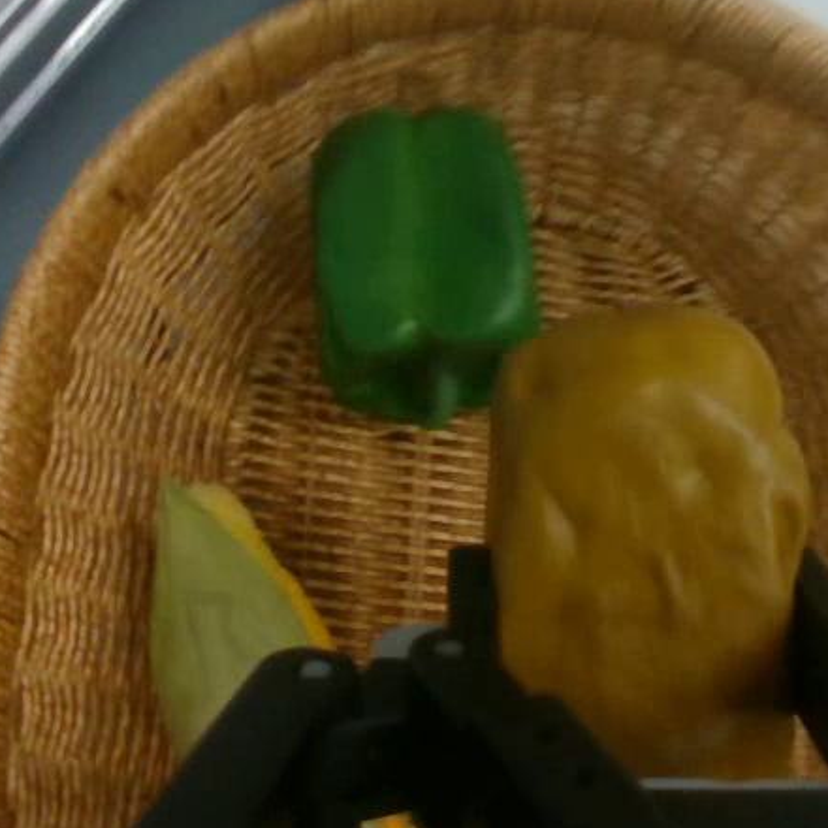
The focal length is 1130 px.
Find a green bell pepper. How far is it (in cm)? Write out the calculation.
Location: (422, 258)
Edge pixels: (420, 114), (432, 428)
Span in pixels = sqrt((432 - 420)^2 + (428 - 114)^2) = 314 px
True span ≈ 9.3 cm
Distance from the camera = focal length * true span / span in pixels = 1130 * 9.3 / 314 = 33.5 cm
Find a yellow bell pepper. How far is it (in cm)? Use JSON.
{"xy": [652, 522], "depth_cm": 14.4}
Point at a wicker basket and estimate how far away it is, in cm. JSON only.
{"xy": [121, 362], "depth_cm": 33.0}
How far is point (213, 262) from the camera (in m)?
0.35
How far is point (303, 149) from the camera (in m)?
0.34
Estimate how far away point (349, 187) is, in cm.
32.5
